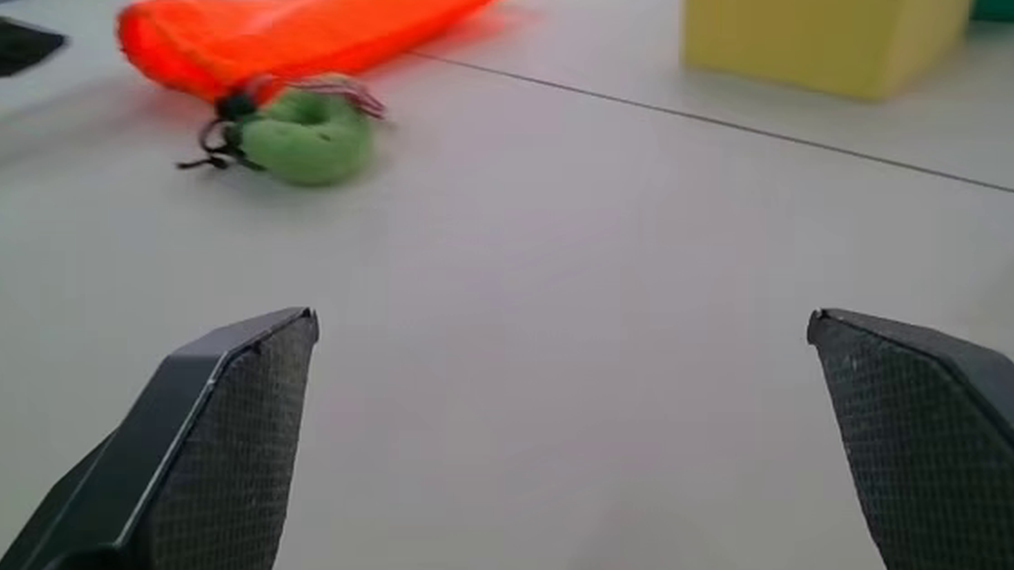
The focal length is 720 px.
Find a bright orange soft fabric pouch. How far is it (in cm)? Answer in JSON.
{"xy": [200, 42], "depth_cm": 34.2}
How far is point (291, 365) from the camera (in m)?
0.09
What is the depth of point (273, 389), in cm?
8.4
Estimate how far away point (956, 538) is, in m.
0.07
